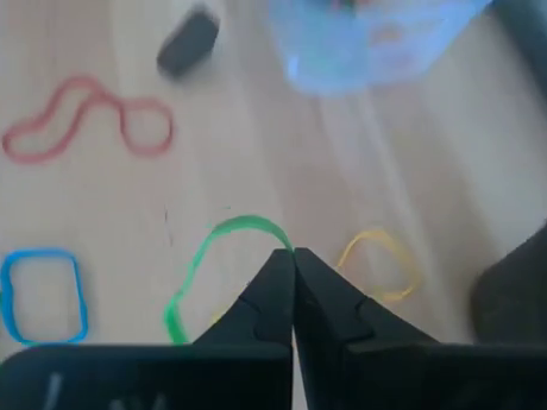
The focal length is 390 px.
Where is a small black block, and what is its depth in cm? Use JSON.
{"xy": [190, 43], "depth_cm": 28.7}
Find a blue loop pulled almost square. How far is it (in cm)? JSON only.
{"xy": [31, 253], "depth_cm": 23.7}
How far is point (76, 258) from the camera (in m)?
0.239
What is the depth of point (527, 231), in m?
0.272
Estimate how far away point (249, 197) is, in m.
0.264
